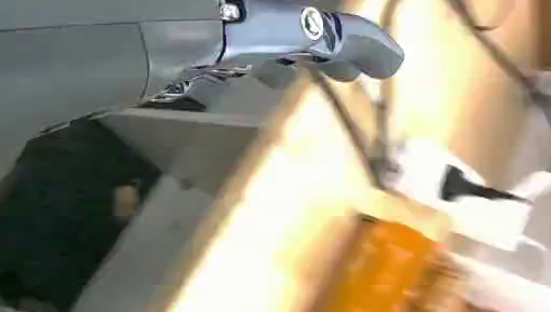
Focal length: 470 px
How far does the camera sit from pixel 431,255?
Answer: 0.348 m
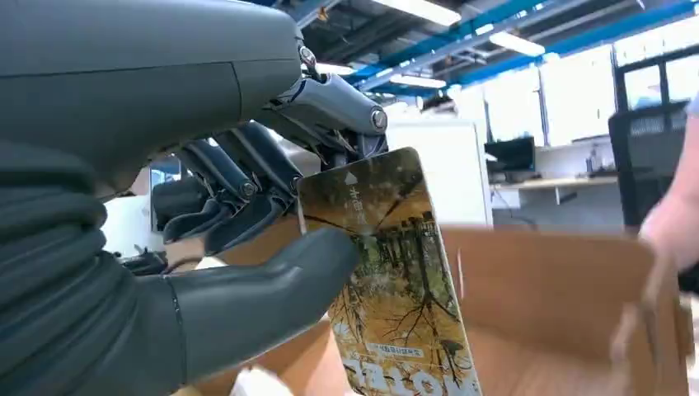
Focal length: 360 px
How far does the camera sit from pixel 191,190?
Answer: 0.671 m
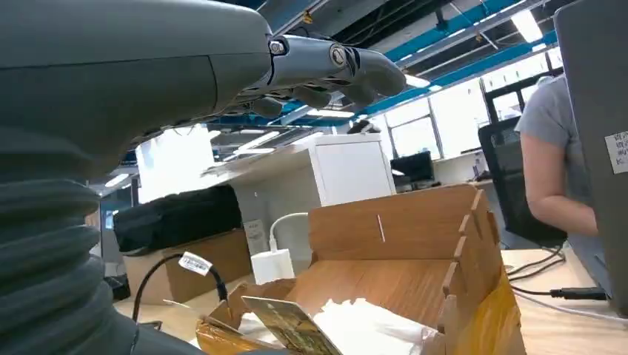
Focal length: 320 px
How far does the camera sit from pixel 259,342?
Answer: 0.218 m
